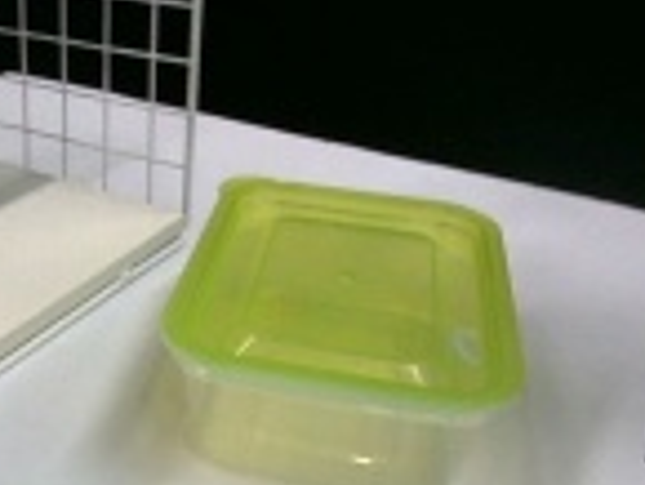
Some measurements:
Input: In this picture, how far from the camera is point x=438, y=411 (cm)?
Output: About 29.8 centimetres.
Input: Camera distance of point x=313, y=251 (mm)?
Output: Point x=313, y=251 sits about 410 millimetres away.
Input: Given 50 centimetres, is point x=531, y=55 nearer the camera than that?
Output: No
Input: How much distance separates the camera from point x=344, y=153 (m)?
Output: 0.595 metres, roughly.
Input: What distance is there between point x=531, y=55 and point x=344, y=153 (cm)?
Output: It's about 21.6 centimetres.
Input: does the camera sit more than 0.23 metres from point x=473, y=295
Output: Yes
